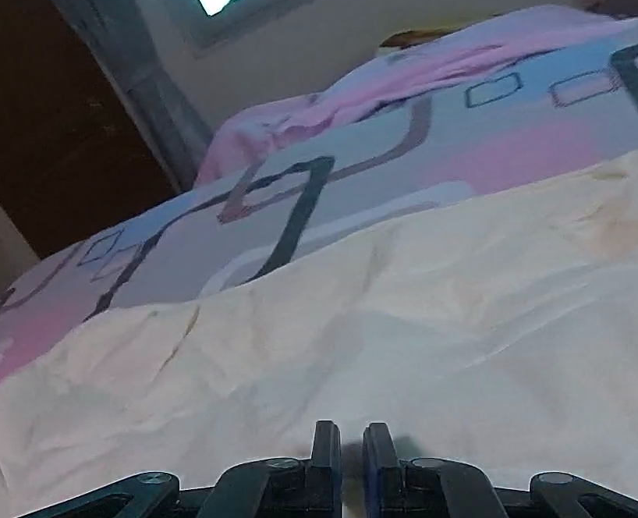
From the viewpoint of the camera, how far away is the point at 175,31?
193.0 cm

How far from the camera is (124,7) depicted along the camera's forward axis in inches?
71.43

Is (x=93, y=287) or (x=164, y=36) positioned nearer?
(x=93, y=287)

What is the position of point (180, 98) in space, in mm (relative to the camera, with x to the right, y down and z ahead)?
(-499, -578, 2002)

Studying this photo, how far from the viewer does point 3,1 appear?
1850mm

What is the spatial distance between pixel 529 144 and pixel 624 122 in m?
0.08

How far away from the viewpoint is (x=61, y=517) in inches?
2.86

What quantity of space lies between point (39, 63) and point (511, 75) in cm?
198.2

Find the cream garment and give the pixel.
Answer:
(504,343)

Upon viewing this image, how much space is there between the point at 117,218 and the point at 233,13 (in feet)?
3.18

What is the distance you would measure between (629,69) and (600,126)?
12.1cm

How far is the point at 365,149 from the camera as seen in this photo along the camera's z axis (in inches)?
23.71

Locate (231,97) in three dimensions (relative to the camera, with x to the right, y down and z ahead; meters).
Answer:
(-0.317, -0.578, 2.020)

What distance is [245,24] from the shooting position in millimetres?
1896

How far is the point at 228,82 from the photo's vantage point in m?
1.99

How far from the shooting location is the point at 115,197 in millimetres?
2266

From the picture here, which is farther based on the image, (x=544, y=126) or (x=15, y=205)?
(x=15, y=205)

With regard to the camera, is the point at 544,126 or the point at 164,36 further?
the point at 164,36
